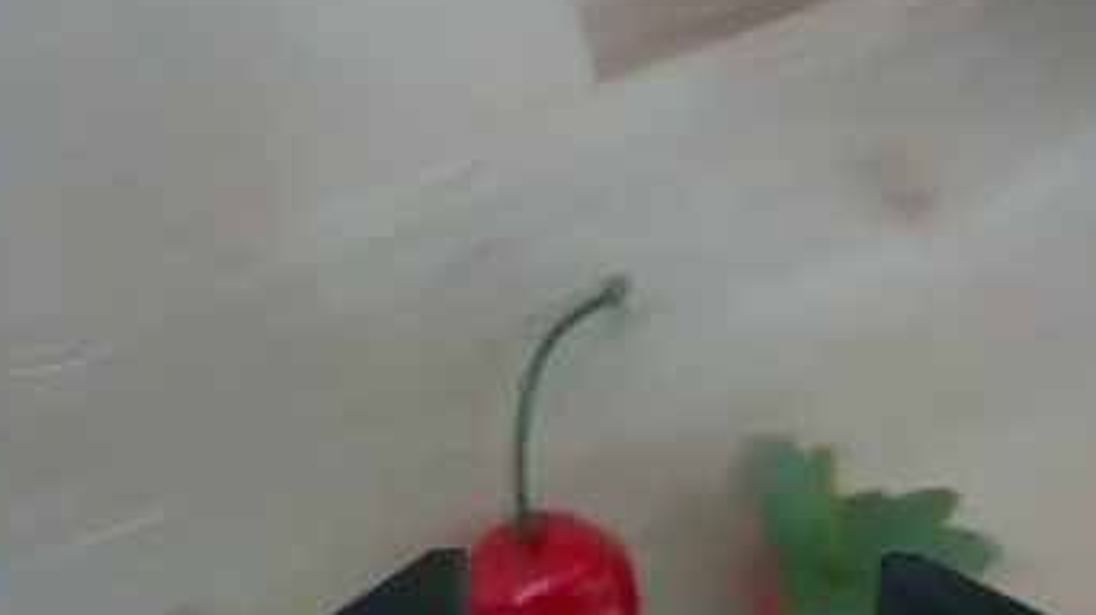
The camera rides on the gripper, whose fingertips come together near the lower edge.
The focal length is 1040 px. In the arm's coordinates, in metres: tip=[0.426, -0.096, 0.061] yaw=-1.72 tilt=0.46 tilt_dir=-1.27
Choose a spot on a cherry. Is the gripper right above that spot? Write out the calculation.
Cherry: at (549, 600)
Spot straight below the gripper: (560, 529)
Error right in the picture ~ -0.003 m
Error up in the picture ~ -0.009 m
Picture right, in the arm's axes = (cos(yaw), sin(yaw)) = (cos(-1.72), sin(-1.72)) = (-0.149, -0.989)
Picture up, in the arm's axes = (-sin(yaw), cos(yaw)) = (0.989, -0.149)
Move = error right * picture right + error up * picture up = -0.003 * (-0.149, -0.989) + (-0.009) * (0.989, -0.149) = (-0.008, 0.004) m
Target = tip + move = (0.426, -0.096) + (-0.008, 0.004) = (0.418, -0.092) m
Length of the move = sqrt((-0.008)**2 + 0.004**2) = 0.009 m
Lined up (within 0.02 m)? 0.009 < 0.02, so yes
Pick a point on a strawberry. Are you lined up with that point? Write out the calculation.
Strawberry: at (838, 606)
Spot straight below the gripper: (560, 529)
Error right in the picture ~ 0.039 m
Error up in the picture ~ -0.013 m
Picture right, in the arm's axes = (cos(yaw), sin(yaw)) = (cos(-1.72), sin(-1.72)) = (-0.149, -0.989)
Picture up, in the arm's axes = (-sin(yaw), cos(yaw)) = (0.989, -0.149)
Move = error right * picture right + error up * picture up = 0.039 * (-0.149, -0.989) + (-0.013) * (0.989, -0.149) = (-0.019, -0.037) m
Target = tip + move = (0.426, -0.096) + (-0.019, -0.037) = (0.407, -0.133) m
Length of the move = sqrt((-0.019)**2 + (-0.037)**2) = 0.042 m
Lined up (within 0.02 m)? 0.042 >= 0.02, so no
